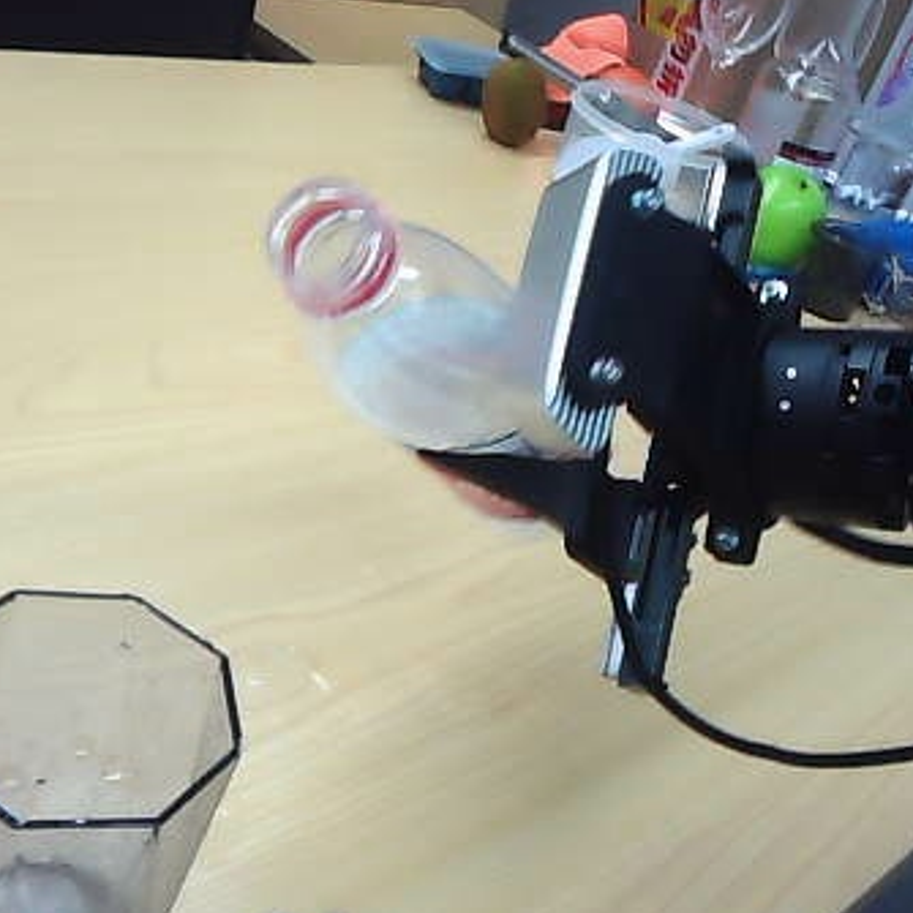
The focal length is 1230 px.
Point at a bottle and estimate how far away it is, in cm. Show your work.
Pixel: (805, 91)
Edges: (793, 8), (868, 42)
Apparent span = sqrt((868 - 793)^2 + (42 - 8)^2) = 82 px
Physical span ≈ 7.4 cm
Depth = focal length * physical span / apparent span = 1230 * 7.4 / 82 = 111.0 cm
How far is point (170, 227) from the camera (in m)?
0.793
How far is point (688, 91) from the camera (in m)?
1.194
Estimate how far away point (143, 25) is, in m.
1.494
